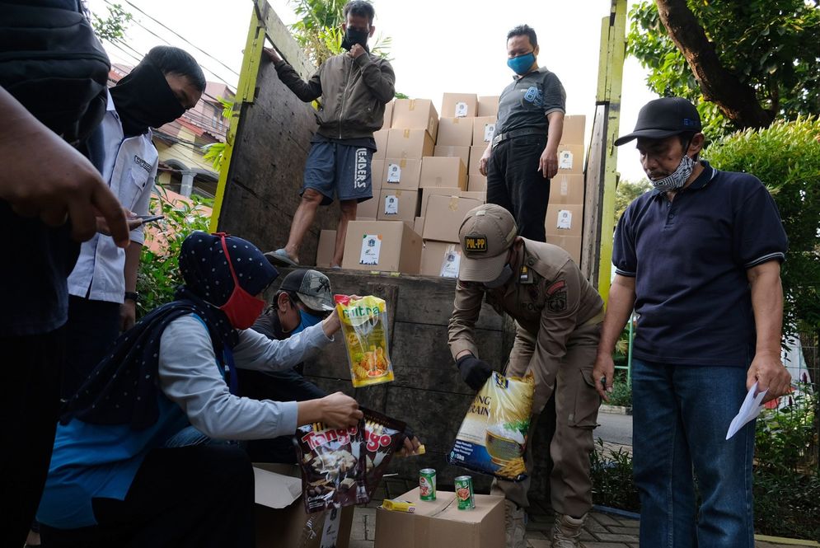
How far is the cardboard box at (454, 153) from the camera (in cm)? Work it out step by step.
Edges: (434, 150), (469, 156)
Actual size: about 34.8 cm
Size in the image = sqrt((469 - 434)^2 + (156 - 150)^2) = 36 px
Focal length: about 550 px
Depth = focal length * actual size / size in the image = 550 * 34.8 / 36 = 531.7 cm
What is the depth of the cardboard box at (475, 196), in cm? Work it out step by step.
Edges: (460, 195), (485, 196)
Actual size: about 21.1 cm
Size in the image = sqrt((485 - 460)^2 + (196 - 195)^2) = 25 px
Depth = focal length * actual size / size in the image = 550 * 21.1 / 25 = 464.2 cm
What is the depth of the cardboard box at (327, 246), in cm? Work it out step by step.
Edges: (328, 229), (324, 267)
Actual size: about 31.8 cm
Size in the image = sqrt((328 - 324)^2 + (267 - 229)^2) = 38 px
Depth = focal length * actual size / size in the image = 550 * 31.8 / 38 = 460.3 cm
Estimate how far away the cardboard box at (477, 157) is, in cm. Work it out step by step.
Edges: (480, 145), (475, 174)
Actual size: about 28.9 cm
Size in the image = sqrt((480 - 475)^2 + (174 - 145)^2) = 29 px
Depth = focal length * actual size / size in the image = 550 * 28.9 / 29 = 548.1 cm
